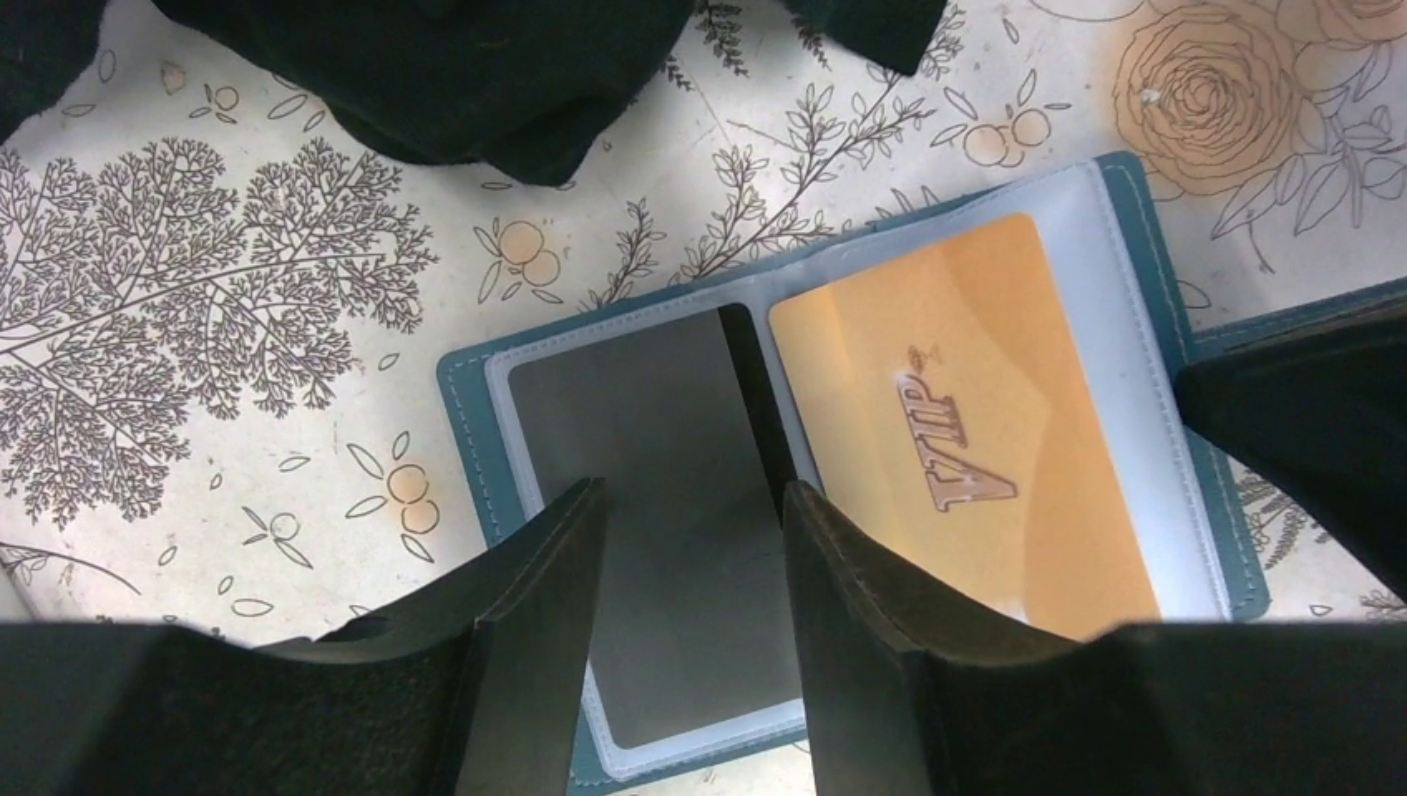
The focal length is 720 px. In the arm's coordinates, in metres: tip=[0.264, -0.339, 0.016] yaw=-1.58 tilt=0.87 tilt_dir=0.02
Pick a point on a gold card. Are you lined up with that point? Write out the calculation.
Gold card: at (929, 357)
Spot straight below the gripper: (697, 492)
Offset right in the image ≈ 0.045 m
Offset up in the image ≈ 0.028 m
Image right, in the arm's axes = (cos(yaw), sin(yaw)) = (cos(-1.58), sin(-1.58)) = (-0.009, -1.000)
Image up, in the arm's axes = (-sin(yaw), cos(yaw)) = (1.000, -0.009)
Move = offset right · image right + offset up · image up = 0.045 · (-0.009, -1.000) + 0.028 · (1.000, -0.009) = (0.028, -0.045) m
Goal = tip + move = (0.264, -0.339) + (0.028, -0.045) = (0.292, -0.384) m
Distance to move = √(0.028² + (-0.045)²) = 0.053 m
Lined up (within 0.02 m)? 0.053 ≥ 0.02, so no
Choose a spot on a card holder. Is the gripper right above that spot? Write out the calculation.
Card holder: at (632, 393)
Spot straight below the gripper: (697, 492)
Offset right in the image ≈ -0.014 m
Offset up in the image ≈ 0.021 m
Image right, in the arm's axes = (cos(yaw), sin(yaw)) = (cos(-1.58), sin(-1.58)) = (-0.009, -1.000)
Image up, in the arm's axes = (-sin(yaw), cos(yaw)) = (1.000, -0.009)
Move = offset right · image right + offset up · image up = -0.014 · (-0.009, -1.000) + 0.021 · (1.000, -0.009) = (0.021, 0.014) m
Goal = tip + move = (0.264, -0.339) + (0.021, 0.014) = (0.285, -0.325) m
Distance to move = √(0.021² + 0.014²) = 0.025 m
Lined up (within 0.02 m)? 0.025 ≥ 0.02, so no
